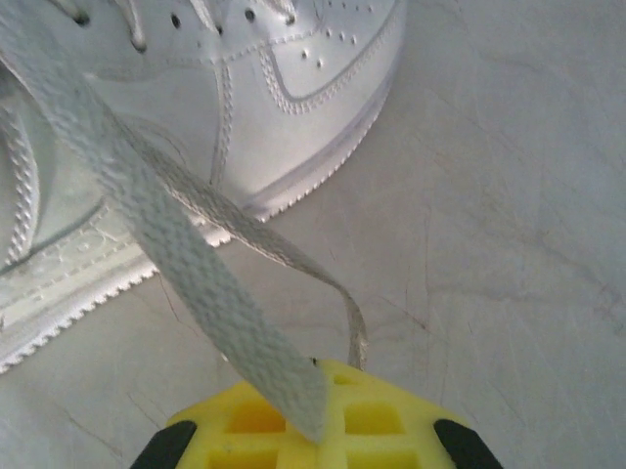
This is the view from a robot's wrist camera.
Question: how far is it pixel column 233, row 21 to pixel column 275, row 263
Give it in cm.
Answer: Roughly 9.3 centimeters in a straight line.

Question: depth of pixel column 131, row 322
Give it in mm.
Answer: I'd say 150 millimeters.

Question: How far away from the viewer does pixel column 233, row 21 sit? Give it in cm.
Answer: Estimated at 11.3 centimeters.

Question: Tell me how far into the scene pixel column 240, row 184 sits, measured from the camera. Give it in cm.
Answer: Close to 13.1 centimeters.

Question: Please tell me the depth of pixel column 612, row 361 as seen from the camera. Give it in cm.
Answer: About 18.5 centimeters.

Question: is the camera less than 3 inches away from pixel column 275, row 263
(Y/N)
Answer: N

